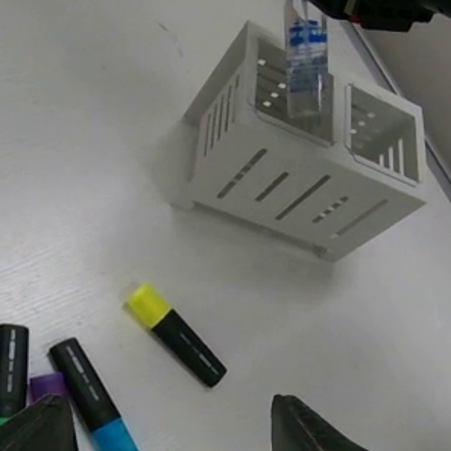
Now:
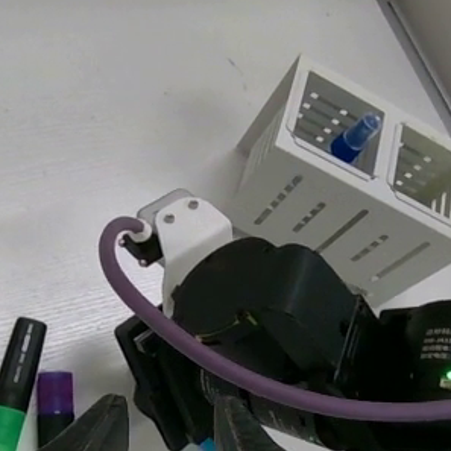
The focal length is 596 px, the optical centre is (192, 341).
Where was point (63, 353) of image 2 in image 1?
[47, 353]
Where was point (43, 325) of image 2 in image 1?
[25, 329]
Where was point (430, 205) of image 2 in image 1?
[379, 161]
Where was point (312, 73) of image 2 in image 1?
[261, 41]
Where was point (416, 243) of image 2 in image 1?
[375, 201]
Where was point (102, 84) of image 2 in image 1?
[38, 63]
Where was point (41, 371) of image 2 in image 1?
[31, 376]
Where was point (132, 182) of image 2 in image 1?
[87, 167]
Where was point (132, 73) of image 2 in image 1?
[67, 48]
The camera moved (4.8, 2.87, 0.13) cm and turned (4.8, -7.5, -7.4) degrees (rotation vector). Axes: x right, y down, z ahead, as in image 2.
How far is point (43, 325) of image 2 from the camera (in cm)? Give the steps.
Same point in image 1: (25, 329)
Lens distortion: small
Corrected for the turn = (25, 329) rotated by (-4.8, 7.5, 7.4) degrees = (106, 363)
Parallax in x = 106 - 43 = 63 px
Pixels from centre = 106 - 192 = -86 px
Depth = (focal length × move right - pixels from centre × move ahead) / parallax = (596 × 4.8 - (-86) × 0.13) / 63 = (2860.8 - (-11.18)) / 63 = 2871.98 / 63 = 45.6 cm
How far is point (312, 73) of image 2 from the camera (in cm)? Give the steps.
Same point in image 1: (261, 41)
Lens distortion: small
Corrected for the turn = (261, 41) rotated by (-4.8, 7.5, 7.4) degrees = (372, 110)
Parallax in x = 372 - 312 = 60 px
Pixels from centre = 372 - 192 = 180 px
Depth = (focal length × move right - pixels from centre × move ahead) / parallax = (596 × 4.8 - 180 × 0.13) / 60 = (2860.8 - 23.4) / 60 = 2837.4 / 60 = 47.3 cm
